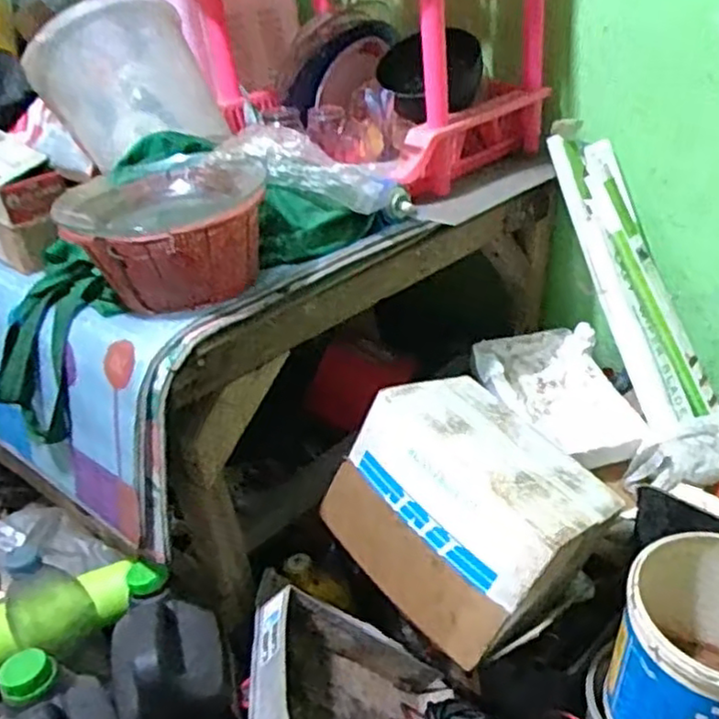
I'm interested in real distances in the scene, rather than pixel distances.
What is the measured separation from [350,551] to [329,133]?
0.619 m

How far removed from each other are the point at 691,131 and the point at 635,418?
409 millimetres

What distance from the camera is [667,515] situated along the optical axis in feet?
2.489

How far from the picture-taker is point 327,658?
85.4cm

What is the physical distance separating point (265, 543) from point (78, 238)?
0.474 m

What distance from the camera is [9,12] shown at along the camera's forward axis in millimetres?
1053

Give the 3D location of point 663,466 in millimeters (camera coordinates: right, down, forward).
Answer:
(414, 146, 889)

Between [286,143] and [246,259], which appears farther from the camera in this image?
[286,143]

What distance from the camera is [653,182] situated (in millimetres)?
976

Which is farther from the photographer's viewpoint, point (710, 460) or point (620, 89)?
point (620, 89)

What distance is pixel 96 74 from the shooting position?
932mm

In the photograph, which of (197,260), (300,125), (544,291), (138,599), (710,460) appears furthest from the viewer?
(544,291)

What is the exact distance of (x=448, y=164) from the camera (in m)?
0.924

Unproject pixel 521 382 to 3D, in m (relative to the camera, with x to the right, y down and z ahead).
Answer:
(0.253, 0.038, 1.045)

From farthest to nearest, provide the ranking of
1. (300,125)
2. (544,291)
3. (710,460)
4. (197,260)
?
(544,291), (300,125), (710,460), (197,260)

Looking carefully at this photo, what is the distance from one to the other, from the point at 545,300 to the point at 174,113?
25.77 inches

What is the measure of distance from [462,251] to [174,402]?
1.512ft

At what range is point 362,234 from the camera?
2.749 feet

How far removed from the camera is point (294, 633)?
833mm

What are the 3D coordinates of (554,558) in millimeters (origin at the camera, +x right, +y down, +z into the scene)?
(196, 200, 660)

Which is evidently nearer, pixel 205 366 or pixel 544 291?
pixel 205 366

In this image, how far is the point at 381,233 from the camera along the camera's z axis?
850 mm

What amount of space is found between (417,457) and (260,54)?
0.778 metres
